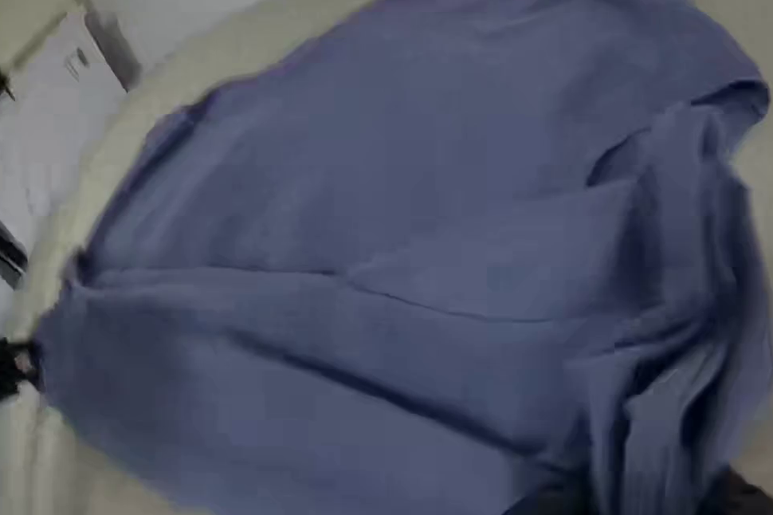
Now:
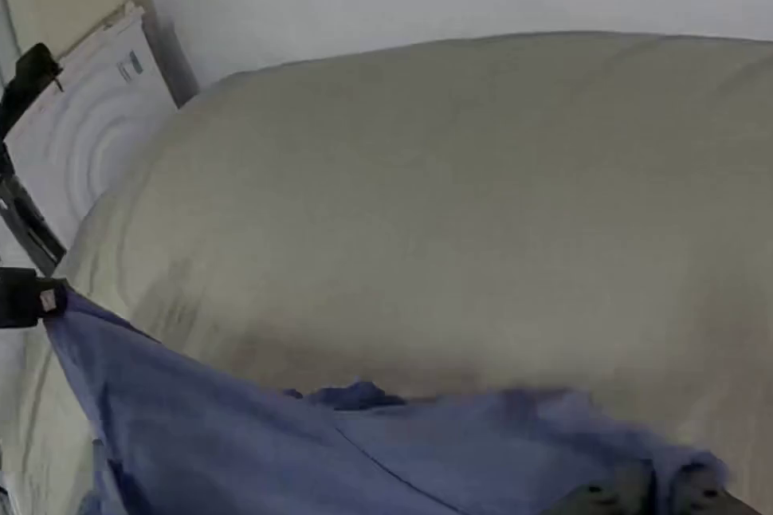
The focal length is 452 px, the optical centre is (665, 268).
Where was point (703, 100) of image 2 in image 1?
out of view
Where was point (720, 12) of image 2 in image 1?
out of view
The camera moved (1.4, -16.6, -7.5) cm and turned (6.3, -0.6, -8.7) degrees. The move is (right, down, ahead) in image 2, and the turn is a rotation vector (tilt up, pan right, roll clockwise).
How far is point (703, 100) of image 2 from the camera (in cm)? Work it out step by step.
Same point in image 1: out of view, so can't triangulate
Depth by eye ≈ 56.7 cm
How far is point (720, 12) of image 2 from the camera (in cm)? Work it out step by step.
Same point in image 1: out of view, so can't triangulate
Depth by eye ≈ 75.9 cm
